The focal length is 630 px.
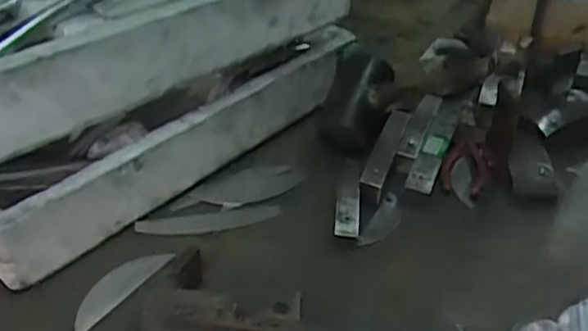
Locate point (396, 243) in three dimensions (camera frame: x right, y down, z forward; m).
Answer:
(0.108, 0.082, 0.657)

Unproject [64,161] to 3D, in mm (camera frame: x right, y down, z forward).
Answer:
(-239, -4, 649)

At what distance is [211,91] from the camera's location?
0.777 m

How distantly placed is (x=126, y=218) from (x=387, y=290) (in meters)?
0.290

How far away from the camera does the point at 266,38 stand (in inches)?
28.27

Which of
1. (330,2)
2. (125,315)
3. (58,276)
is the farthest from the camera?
(330,2)

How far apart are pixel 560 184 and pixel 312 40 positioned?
366mm

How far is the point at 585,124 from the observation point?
2.832 feet

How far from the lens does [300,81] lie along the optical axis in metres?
0.804

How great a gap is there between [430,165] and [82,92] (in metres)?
0.407

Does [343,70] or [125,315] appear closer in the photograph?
[125,315]

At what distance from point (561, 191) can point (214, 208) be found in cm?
41.4

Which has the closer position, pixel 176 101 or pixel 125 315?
pixel 125 315

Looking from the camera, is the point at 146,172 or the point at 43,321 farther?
the point at 146,172

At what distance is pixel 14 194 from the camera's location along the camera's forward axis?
63.5 centimetres

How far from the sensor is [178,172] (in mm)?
701

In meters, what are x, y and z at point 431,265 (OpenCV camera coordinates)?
(0.147, 0.107, 0.668)

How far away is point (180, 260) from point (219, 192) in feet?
0.561

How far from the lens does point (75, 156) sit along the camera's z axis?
2.154 feet

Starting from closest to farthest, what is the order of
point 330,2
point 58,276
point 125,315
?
point 125,315
point 58,276
point 330,2

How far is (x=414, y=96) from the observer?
30.35 inches

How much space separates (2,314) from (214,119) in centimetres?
29.9

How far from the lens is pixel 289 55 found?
873 mm
